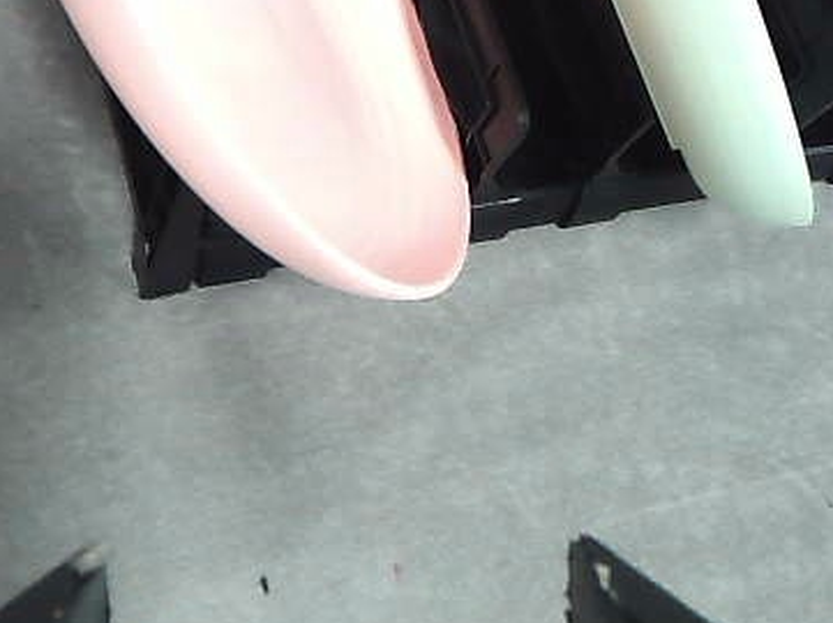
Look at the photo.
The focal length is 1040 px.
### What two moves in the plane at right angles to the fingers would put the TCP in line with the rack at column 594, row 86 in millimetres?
Right: 85mm / up: 22mm

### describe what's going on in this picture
a pink dish and a pale green dish are resting in a black rack at the top of the view. the rack sits on a grey surface with a couple of small specks on it. the dark tips of a gripper poke in at the bottom corners.

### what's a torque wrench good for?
it lets you tighten a bolt or nut to a specific torque so it's not too loose or too tight.

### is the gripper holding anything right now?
no, nothing

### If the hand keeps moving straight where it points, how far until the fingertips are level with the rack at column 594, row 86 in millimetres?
256mm

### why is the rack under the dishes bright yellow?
the rack isn't yellow, it's black.

